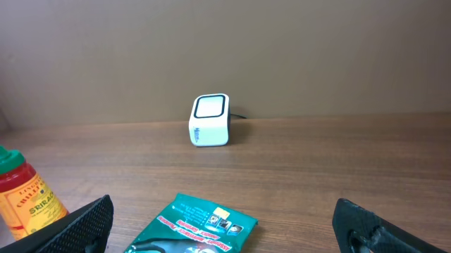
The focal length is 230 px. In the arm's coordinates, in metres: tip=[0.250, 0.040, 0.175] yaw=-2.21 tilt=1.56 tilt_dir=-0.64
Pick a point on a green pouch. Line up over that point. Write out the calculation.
Green pouch: at (196, 227)
Spot straight below the gripper: below the picture
Gap right in the picture ~ -0.060 m
Gap up in the picture ~ 0.144 m
Picture right, in the arm's axes = (cos(yaw), sin(yaw)) = (cos(-2.21), sin(-2.21)) = (-0.597, -0.803)
Picture up, in the arm's axes = (-sin(yaw), cos(yaw)) = (0.803, -0.597)
Move = gap right * picture right + gap up * picture up = -0.060 * (-0.597, -0.803) + 0.144 * (0.803, -0.597) = (0.151, -0.038) m
New position = tip + move = (0.250, 0.040) + (0.151, -0.038) = (0.401, 0.002) m
Distance to move = sqrt(0.151**2 + (-0.038)**2) = 0.156 m
Lined up before moving (within 0.02 m)? 0.156 >= 0.02, so no
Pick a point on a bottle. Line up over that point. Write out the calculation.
Bottle: at (32, 208)
Spot straight below the gripper: below the picture
Gap right in the picture ~ -0.243 m
Gap up in the picture ~ 0.129 m
Picture right, in the arm's axes = (cos(yaw), sin(yaw)) = (cos(-2.21), sin(-2.21)) = (-0.597, -0.803)
Picture up, in the arm's axes = (-sin(yaw), cos(yaw)) = (0.803, -0.597)
Move = gap right * picture right + gap up * picture up = -0.243 * (-0.597, -0.803) + 0.129 * (0.803, -0.597) = (0.249, 0.118) m
New position = tip + move = (0.250, 0.040) + (0.249, 0.118) = (0.499, 0.158) m
Distance to move = sqrt(0.249**2 + 0.118**2) = 0.276 m
Lined up before moving (within 0.02 m)? 0.276 >= 0.02, so no
